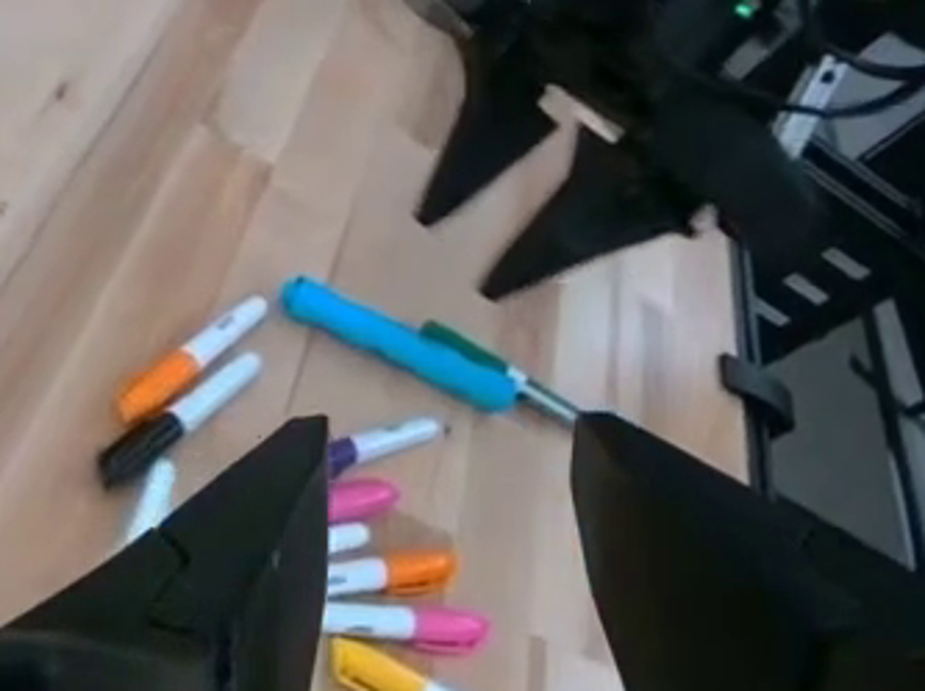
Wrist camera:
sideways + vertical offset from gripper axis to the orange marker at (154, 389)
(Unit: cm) left 9.5 / down 9.1
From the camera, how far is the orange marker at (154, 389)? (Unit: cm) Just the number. 33.9
